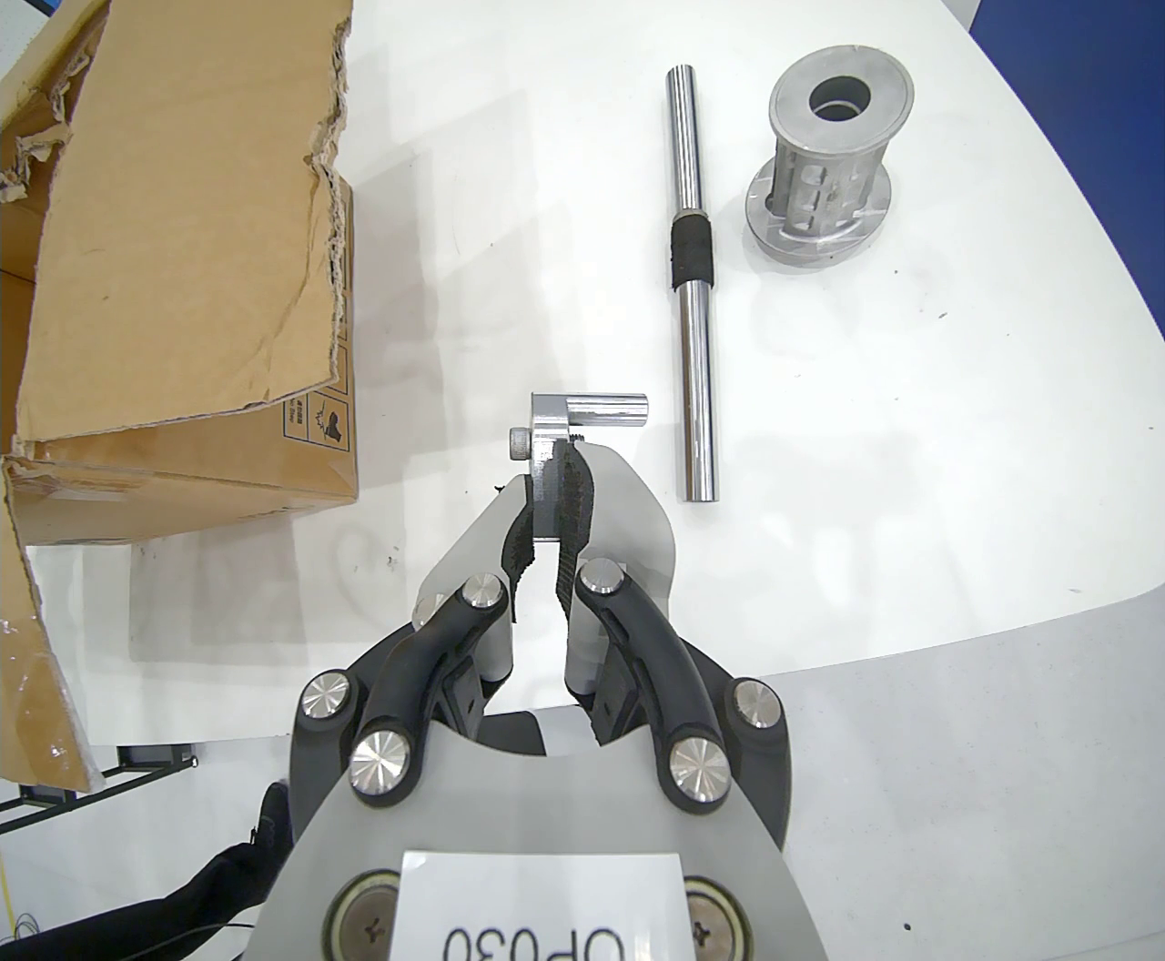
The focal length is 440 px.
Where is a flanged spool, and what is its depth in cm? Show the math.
Location: (830, 175)
Edge pixels: (802, 268), (853, 44)
Span in the image = √((853 - 802)² + (268 - 44)²) = 230 px
Actual span ≈ 8.0 cm
Depth = focal length × actual span / span in the image = 440 × 8.0 / 230 = 15.3 cm
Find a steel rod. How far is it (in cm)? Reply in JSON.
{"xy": [691, 271], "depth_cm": 19.7}
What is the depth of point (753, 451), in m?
0.193
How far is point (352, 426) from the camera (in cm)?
28.7
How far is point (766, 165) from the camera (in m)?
0.188
